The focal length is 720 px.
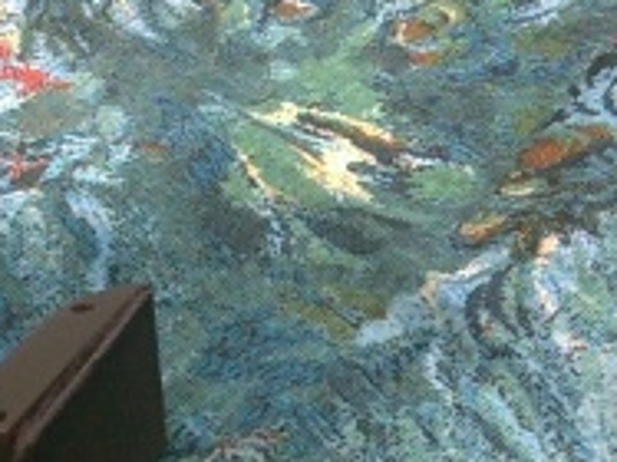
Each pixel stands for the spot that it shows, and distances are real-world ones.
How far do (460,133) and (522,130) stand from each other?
0.43 inches

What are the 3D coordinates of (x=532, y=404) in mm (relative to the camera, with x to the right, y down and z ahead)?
(31, 24, 96)

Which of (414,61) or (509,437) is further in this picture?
(414,61)

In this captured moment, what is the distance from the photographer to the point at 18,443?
61 millimetres

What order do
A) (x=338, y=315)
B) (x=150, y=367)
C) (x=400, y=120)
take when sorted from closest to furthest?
(x=150, y=367) → (x=338, y=315) → (x=400, y=120)

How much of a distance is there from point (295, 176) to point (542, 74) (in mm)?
51

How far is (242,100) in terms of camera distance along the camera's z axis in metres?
0.14

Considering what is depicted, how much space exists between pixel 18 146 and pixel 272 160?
0.04 meters

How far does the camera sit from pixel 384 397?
0.10 meters

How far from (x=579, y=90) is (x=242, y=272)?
68 millimetres

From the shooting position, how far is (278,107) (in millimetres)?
138

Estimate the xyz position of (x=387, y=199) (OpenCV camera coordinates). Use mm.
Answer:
(14, -5, 120)

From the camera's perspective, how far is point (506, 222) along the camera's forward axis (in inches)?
4.44

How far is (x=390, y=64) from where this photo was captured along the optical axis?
5.58 inches

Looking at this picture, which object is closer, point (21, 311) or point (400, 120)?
point (21, 311)

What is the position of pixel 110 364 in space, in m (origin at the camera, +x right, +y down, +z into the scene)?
(-0.020, 0.014, 0.076)

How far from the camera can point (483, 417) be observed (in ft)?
0.32

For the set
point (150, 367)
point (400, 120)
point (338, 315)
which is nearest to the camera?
point (150, 367)

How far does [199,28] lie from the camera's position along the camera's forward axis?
15.3cm

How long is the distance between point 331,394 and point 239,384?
13 mm

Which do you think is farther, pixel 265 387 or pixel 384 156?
pixel 384 156

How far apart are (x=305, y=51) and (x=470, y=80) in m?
0.03

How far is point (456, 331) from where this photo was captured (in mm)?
104
